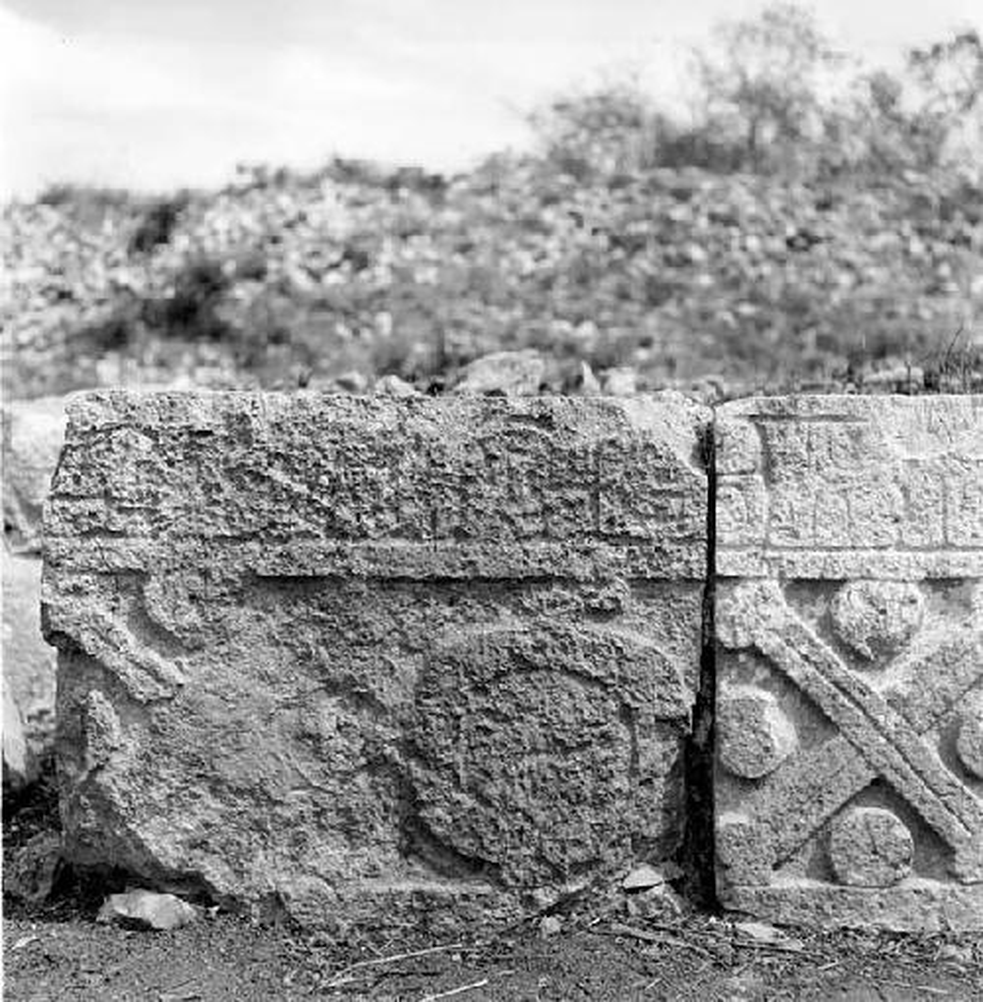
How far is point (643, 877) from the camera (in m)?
2.693
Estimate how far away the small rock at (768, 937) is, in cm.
262.5
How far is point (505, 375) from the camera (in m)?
4.395
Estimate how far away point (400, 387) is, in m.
3.578
